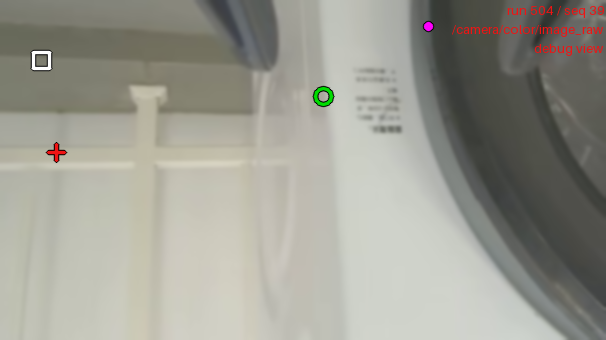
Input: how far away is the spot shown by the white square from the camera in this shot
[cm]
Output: 108.8cm
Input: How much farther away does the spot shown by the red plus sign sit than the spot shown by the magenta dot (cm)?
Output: 76.5cm
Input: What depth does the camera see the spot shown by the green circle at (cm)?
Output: 35.3cm
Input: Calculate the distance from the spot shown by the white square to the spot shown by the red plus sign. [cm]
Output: 16.6cm
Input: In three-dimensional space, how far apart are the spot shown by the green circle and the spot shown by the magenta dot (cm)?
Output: 8.0cm
